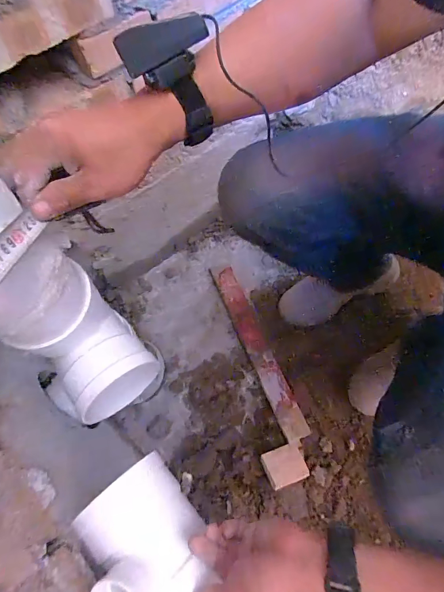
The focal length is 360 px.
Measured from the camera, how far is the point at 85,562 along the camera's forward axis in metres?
0.39

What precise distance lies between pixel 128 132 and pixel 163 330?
58.0cm

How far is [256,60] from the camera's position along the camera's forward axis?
1.034 feet

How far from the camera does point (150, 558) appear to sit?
0.36 m

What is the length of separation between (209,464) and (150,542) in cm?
34.2

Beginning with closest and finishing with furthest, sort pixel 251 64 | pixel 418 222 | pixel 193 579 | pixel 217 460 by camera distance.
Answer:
1. pixel 251 64
2. pixel 193 579
3. pixel 418 222
4. pixel 217 460

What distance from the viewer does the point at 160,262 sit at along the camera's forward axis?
89.2 cm

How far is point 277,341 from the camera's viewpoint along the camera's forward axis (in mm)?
823

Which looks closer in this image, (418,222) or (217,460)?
(418,222)

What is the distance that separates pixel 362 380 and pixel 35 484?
63.0 cm

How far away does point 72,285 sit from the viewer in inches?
16.31

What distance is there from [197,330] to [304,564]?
0.56 m

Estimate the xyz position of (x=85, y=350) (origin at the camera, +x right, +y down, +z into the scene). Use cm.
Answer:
(-16.9, 6.8, 44.1)

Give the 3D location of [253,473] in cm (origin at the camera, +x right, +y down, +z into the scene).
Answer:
(6.3, 34.9, 70.1)

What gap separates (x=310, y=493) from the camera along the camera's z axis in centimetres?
68.6

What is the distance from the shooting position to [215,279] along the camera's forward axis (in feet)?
2.94

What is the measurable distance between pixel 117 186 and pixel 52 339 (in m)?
0.20

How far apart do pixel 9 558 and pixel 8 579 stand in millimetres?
22

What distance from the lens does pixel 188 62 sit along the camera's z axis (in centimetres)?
29.0

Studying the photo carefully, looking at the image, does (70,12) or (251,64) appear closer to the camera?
(251,64)

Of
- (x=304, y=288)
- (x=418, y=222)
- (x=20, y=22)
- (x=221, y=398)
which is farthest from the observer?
(x=304, y=288)

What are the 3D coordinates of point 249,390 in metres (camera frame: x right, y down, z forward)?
(0.062, 0.209, 0.785)

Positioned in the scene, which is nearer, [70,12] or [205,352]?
[70,12]
